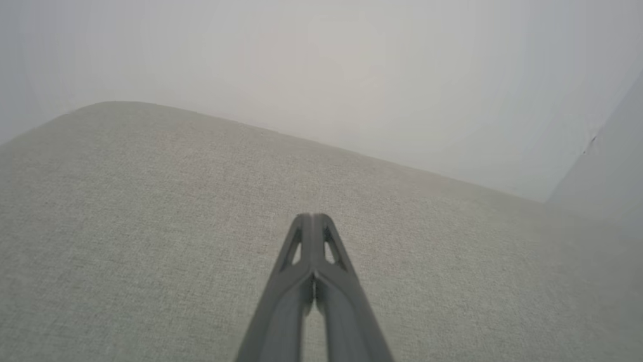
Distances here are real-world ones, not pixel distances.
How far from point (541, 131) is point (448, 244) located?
54.6 centimetres

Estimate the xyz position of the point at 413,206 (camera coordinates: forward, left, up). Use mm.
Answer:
(396, -118, -33)

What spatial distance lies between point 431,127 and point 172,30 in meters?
0.569

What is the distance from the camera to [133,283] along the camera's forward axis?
21.4 centimetres

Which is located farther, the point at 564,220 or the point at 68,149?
the point at 564,220

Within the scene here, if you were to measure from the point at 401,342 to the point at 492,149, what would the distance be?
63.4 centimetres

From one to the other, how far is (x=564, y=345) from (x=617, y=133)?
2.401 ft

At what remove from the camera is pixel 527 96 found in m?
0.666

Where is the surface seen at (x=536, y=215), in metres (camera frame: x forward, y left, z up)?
(0.492, -0.345, -0.055)

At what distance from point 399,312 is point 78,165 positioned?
1.128 ft

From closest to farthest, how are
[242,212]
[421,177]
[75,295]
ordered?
[75,295] < [242,212] < [421,177]

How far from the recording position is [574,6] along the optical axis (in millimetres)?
573

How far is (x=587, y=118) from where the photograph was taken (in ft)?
2.270

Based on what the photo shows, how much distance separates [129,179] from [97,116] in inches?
7.36

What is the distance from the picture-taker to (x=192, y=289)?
8.76 inches

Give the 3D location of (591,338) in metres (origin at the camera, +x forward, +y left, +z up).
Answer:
(0.286, -0.265, -0.154)

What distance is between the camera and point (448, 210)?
0.409m

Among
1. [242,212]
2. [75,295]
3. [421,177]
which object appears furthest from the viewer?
[421,177]

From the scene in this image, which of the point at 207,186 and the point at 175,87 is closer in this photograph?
the point at 207,186

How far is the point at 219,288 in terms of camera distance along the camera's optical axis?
0.229 metres

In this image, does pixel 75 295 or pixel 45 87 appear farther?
pixel 45 87

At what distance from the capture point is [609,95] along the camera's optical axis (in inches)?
26.23

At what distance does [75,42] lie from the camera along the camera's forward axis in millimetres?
604
